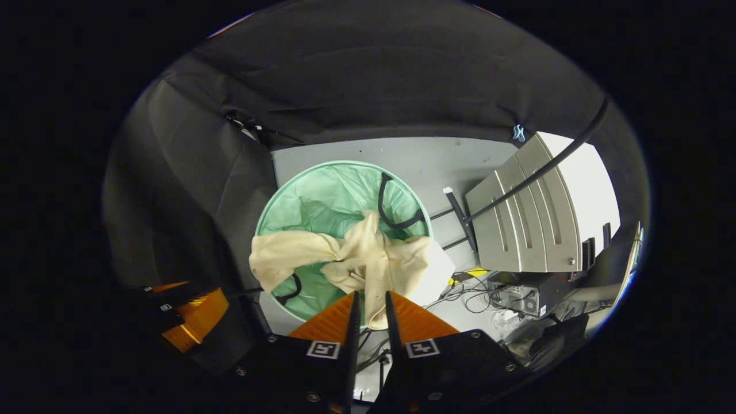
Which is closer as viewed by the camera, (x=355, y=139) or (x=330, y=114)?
(x=330, y=114)

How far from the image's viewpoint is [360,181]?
0.420 meters

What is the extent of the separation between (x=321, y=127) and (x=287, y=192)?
0.550m

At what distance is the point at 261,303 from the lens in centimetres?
73.7

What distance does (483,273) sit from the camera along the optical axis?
70.9cm

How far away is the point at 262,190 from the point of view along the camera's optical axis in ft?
2.872

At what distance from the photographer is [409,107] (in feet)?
2.305

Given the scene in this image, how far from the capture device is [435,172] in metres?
0.888

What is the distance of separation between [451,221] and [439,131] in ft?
1.859

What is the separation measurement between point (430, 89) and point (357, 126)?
402mm

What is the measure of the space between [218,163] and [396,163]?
34.99 inches

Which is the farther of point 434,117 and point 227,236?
point 434,117

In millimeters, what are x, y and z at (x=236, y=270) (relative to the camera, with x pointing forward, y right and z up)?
(620, -589, -299)

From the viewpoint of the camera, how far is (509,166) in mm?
432

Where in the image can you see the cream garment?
[368,259]

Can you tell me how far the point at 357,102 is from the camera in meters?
0.647

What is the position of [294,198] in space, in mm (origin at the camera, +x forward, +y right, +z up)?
(423, -182, 37)

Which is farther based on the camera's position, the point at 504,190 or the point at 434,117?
the point at 434,117
